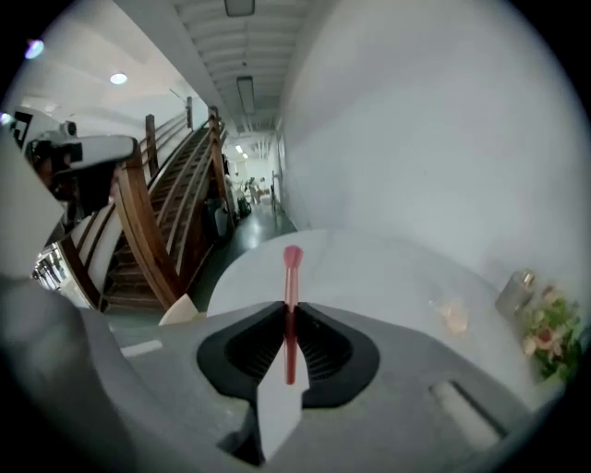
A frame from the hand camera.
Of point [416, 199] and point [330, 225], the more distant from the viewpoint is point [330, 225].
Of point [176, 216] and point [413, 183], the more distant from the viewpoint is point [176, 216].
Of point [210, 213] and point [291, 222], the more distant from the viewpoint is point [291, 222].
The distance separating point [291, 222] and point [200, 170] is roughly 1936 mm.
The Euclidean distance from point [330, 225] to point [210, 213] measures 1707 mm.
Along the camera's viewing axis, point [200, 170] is 1647 mm out.
